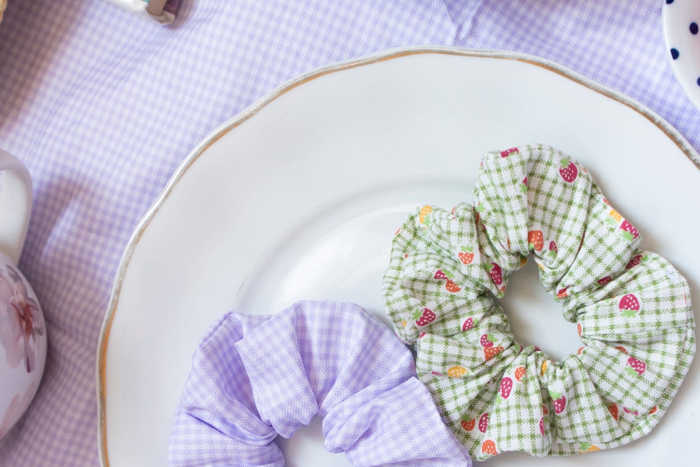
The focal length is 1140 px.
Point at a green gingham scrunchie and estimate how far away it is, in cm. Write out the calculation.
Position in the image: (575, 274)
Opposite edges: (431, 205), (648, 430)
Size in the image = √((648 − 431)² + (430 − 205)²) = 313 px
Actual size ≈ 11.1 cm
Depth = focal length × actual size ÷ size in the image = 1140 × 11.1 ÷ 313 = 40.4 cm
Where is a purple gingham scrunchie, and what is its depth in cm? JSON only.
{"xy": [354, 423], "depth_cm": 40.7}
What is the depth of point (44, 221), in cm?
46.3
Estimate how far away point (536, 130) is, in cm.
41.5
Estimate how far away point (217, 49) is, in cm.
44.3
